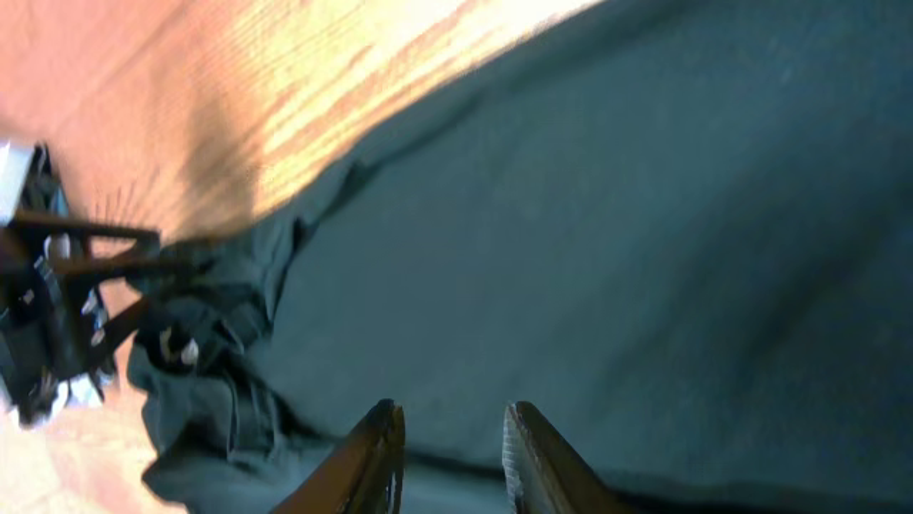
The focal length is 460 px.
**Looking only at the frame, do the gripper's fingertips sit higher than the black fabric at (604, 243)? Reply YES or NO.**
NO.

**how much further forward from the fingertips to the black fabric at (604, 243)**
4.2 inches.

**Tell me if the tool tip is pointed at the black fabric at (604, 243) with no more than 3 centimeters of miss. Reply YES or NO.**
NO.

